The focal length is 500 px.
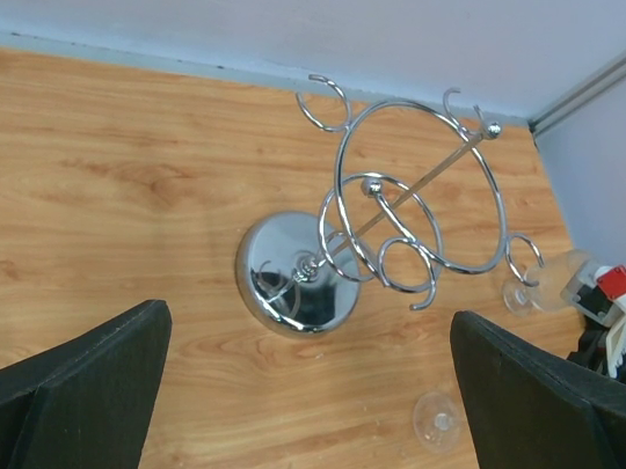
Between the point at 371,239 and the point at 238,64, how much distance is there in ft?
0.922

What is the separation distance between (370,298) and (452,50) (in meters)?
0.384

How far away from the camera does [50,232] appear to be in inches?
18.08

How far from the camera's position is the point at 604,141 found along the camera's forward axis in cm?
86.0

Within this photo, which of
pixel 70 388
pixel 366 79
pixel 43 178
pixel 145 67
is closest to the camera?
pixel 70 388

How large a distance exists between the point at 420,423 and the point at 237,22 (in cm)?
50.8

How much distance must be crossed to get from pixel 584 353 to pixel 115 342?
372 millimetres

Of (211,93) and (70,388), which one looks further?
(211,93)

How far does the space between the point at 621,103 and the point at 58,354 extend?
0.956 m

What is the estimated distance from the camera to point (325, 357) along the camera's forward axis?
53.9 cm

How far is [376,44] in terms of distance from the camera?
67.7cm

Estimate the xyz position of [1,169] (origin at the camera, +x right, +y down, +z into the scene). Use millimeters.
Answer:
(-289, -60, 461)

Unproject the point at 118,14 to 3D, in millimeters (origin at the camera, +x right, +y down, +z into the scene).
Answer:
(-209, -237, 543)

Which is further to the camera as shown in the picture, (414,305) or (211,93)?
(211,93)

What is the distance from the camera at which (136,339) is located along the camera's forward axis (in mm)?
121

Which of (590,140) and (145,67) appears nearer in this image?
(145,67)

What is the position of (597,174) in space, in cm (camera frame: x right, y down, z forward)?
(49.4, -10.4, 87.1)

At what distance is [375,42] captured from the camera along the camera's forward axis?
2.209 ft

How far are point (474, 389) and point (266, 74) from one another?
60.3cm

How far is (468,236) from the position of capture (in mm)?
722

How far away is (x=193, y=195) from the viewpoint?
0.543 meters

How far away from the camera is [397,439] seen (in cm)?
53.9

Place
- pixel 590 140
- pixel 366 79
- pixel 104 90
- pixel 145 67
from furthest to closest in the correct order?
pixel 590 140
pixel 366 79
pixel 145 67
pixel 104 90
